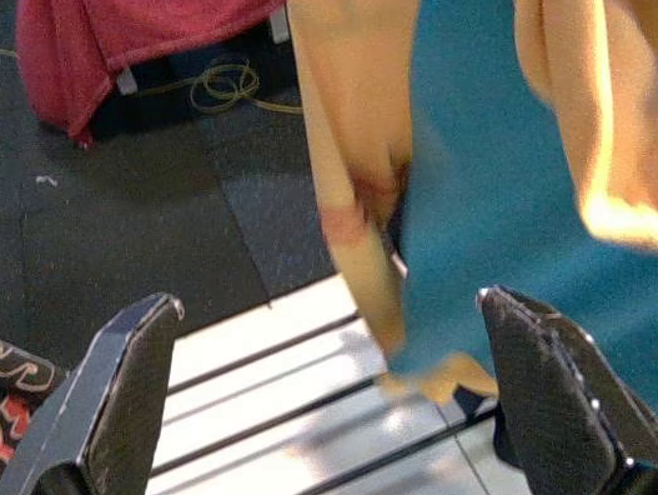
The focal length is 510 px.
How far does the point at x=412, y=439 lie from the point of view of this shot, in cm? 81.0 cm
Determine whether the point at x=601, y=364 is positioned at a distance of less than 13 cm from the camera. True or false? True
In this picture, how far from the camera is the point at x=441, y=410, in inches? 32.9 in
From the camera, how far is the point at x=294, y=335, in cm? 89.7 cm
